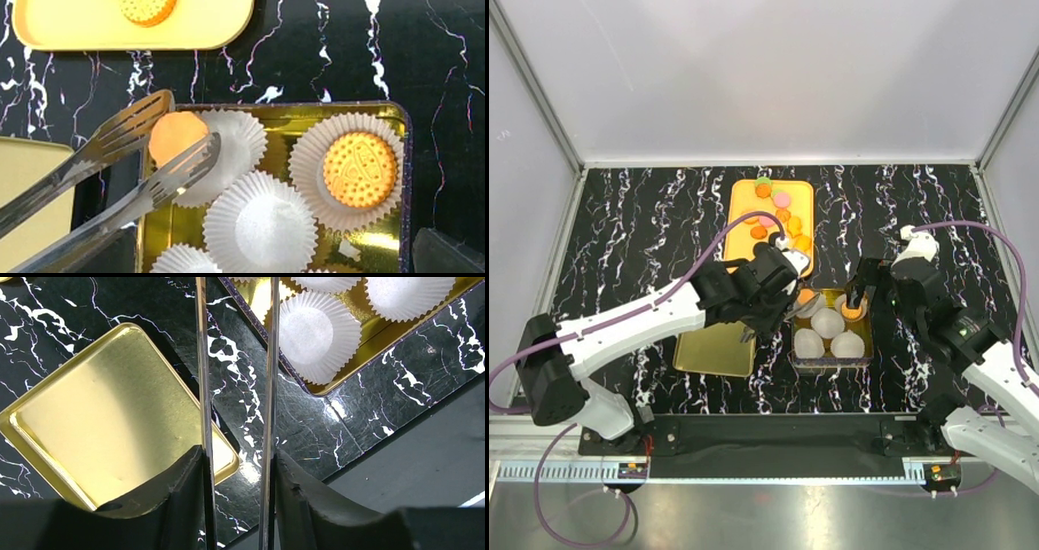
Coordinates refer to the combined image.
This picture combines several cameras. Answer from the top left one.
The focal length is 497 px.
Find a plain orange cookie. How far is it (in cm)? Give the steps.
Pixel: (176, 137)
Endpoints: (149, 150), (198, 115)
Apparent size = sqrt((198 - 149)^2 + (150 - 115)^2) = 60 px
Actual size ≈ 3.9 cm
Distance from the camera = focal length * actual size / apparent size = 497 * 3.9 / 60 = 32.3 cm
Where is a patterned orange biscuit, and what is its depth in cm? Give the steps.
Pixel: (359, 169)
Endpoints: (359, 132), (359, 207)
Apparent size = 207 - 132 = 75 px
Actual size ≈ 4.8 cm
Distance from the camera = focal length * actual size / apparent size = 497 * 4.8 / 75 = 31.8 cm
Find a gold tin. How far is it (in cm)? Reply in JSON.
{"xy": [400, 248], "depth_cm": 26.9}
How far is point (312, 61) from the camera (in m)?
0.354
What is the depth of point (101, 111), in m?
0.401
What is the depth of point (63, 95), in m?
0.414
